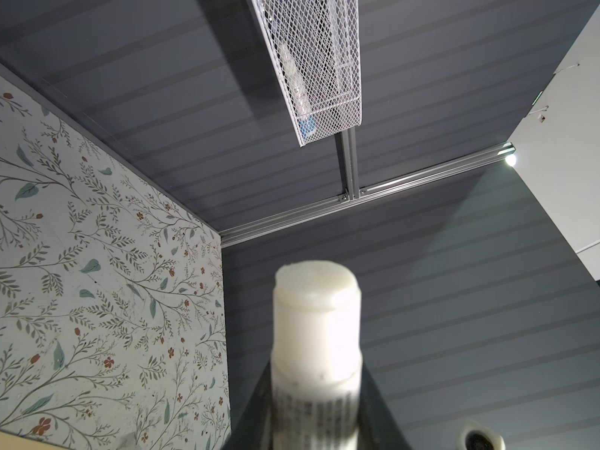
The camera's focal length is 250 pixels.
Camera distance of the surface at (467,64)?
around 0.49 m
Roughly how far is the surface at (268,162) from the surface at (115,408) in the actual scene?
around 0.50 m
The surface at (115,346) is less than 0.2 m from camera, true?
no
